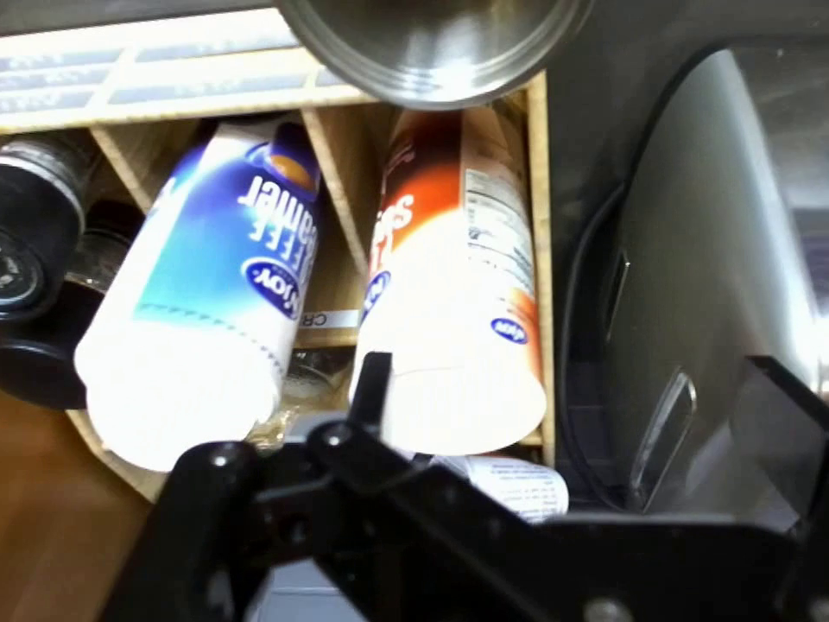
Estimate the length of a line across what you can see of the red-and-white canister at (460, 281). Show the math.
Actual size ≈ 6.9 cm
Opposite edges: (366, 290), (534, 275)
Apparent size = √((534 − 366)² + (290 − 275)²) = 169 px
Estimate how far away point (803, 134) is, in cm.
25.0
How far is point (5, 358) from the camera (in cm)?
29.6
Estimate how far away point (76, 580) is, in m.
0.404
